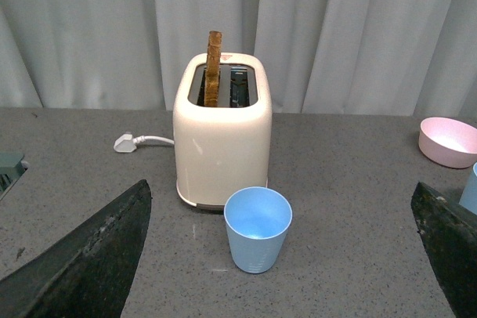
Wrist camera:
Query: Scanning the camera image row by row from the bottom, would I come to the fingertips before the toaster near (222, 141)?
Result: yes
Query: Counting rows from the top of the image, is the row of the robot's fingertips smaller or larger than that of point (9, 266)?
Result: smaller
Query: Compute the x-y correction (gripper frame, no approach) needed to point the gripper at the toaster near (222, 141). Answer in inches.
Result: left 1.7in, down 5.2in
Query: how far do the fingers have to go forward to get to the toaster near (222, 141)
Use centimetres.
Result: 24.7cm
